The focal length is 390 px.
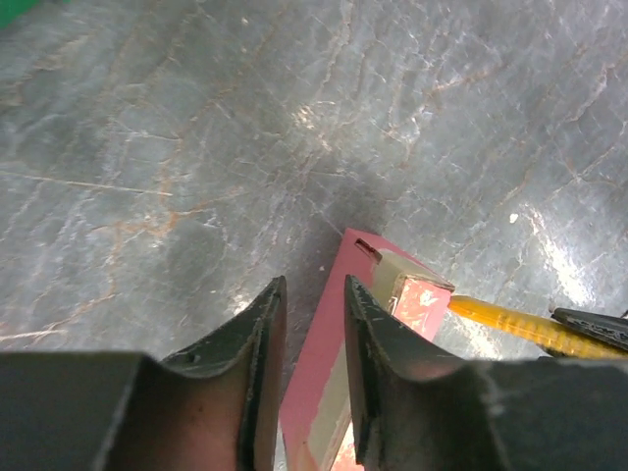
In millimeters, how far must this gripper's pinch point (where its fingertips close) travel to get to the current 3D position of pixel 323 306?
79

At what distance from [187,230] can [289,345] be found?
93 millimetres

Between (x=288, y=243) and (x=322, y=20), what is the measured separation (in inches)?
4.61

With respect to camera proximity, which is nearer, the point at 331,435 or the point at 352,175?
the point at 331,435

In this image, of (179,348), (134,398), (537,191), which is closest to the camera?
(134,398)

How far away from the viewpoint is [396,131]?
8.59 inches

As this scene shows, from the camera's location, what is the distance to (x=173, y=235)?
19.8 cm

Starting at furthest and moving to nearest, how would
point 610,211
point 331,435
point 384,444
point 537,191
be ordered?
point 610,211 → point 537,191 → point 331,435 → point 384,444

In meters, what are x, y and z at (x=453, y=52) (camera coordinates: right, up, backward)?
(0.075, 0.104, -0.215)

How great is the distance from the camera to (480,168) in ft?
0.787

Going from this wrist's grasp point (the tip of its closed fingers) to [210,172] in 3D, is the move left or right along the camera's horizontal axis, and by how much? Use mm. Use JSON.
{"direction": "left", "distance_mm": 53}

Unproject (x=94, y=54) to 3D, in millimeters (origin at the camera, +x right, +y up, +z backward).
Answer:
(-100, 81, -168)

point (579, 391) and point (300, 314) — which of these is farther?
point (300, 314)

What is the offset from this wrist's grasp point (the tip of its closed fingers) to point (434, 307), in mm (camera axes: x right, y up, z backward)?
(48, -9, -5)

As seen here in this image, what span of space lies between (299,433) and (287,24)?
0.208m

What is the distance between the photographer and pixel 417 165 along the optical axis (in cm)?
22.7

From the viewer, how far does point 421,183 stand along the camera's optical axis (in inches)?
9.09

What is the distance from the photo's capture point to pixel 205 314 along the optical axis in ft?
0.702

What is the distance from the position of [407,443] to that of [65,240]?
0.620 ft

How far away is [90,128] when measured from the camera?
6.91 inches

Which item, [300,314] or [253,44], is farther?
[300,314]

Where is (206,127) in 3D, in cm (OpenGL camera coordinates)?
(-5.6, 5.4, -18.9)

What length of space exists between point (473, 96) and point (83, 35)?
0.203 meters

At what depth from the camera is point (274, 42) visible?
18.8 centimetres

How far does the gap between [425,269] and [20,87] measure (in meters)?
0.191

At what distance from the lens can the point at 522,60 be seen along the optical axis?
229 mm

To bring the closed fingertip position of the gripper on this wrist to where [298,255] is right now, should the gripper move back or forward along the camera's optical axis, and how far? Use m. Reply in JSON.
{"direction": "forward", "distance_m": 0.072}
